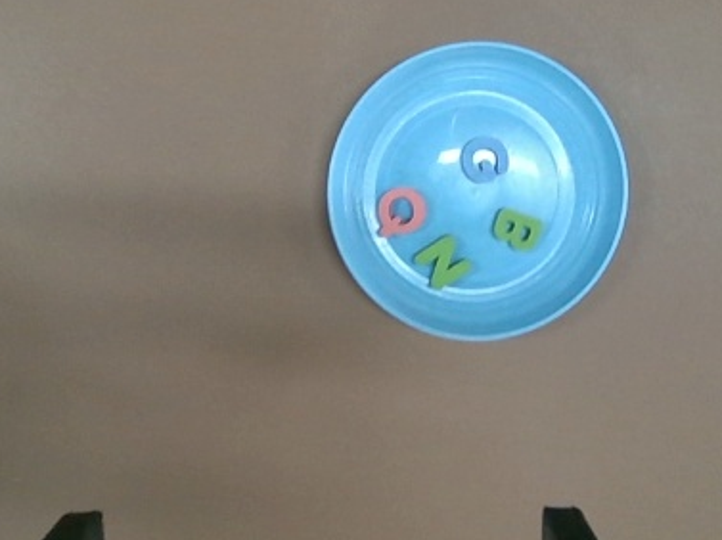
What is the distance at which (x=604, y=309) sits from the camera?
516mm

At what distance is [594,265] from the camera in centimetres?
49.3

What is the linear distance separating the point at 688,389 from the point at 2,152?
0.520 meters

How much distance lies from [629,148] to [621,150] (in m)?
0.030

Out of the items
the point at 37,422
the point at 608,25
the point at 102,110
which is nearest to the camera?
the point at 608,25

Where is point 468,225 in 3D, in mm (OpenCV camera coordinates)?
(74, -31, 512)

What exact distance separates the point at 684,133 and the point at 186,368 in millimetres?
388

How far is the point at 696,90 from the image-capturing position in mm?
492

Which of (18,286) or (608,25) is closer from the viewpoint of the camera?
(608,25)

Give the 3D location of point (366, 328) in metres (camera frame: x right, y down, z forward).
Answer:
(0.004, 0.041, 0.532)

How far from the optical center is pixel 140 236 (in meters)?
0.538

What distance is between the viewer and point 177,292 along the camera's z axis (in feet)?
1.774

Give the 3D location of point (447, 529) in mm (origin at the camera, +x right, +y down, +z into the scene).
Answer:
(63, 190, 545)

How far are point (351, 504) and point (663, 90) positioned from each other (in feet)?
1.202

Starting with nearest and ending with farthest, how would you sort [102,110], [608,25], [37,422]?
[608,25], [102,110], [37,422]

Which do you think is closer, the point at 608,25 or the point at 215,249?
the point at 608,25

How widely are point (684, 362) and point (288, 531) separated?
31.2 centimetres

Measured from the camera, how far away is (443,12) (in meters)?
0.501

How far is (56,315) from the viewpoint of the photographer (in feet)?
1.807

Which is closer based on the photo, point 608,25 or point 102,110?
point 608,25

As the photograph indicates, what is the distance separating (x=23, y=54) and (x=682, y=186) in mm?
473

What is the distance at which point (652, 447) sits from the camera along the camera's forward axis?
0.525 meters

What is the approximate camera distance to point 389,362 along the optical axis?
1.751 feet
